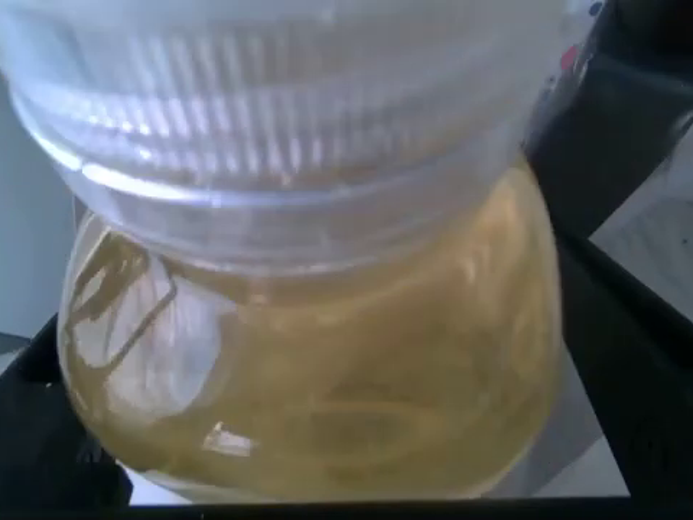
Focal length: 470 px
Prompt: What depth would a depth sensor at the camera report for pixel (585, 132) in inches? Leave out the unit.
Response: 5.4

Prompt: Depth-wise, pixel (6, 233) or pixel (586, 198): which comes first?
Response: pixel (586, 198)

Prompt: What depth would a depth sensor at the camera report for pixel (622, 80) in inches? Leave out the unit.
Response: 4.8

Prompt: I want to know how far pixel (571, 152) is from the camera. (in inches) Leave out the unit.
Response: 5.6

Prompt: the depth at pixel (657, 51) in inches? Leave out the unit.
Response: 4.8

Prompt: How much distance separates the camera from pixel (582, 122) in inches? Leave out the unit.
Response: 5.3

